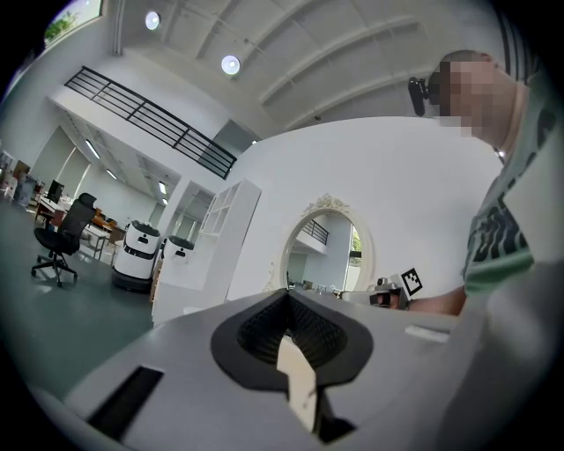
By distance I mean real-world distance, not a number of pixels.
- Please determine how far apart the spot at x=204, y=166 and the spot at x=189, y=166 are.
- 39 cm.
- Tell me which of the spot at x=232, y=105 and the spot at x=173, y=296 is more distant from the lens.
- The spot at x=232, y=105.
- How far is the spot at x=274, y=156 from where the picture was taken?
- 169 cm.
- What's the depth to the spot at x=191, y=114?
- 262 cm.
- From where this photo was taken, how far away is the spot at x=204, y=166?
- 295 cm.
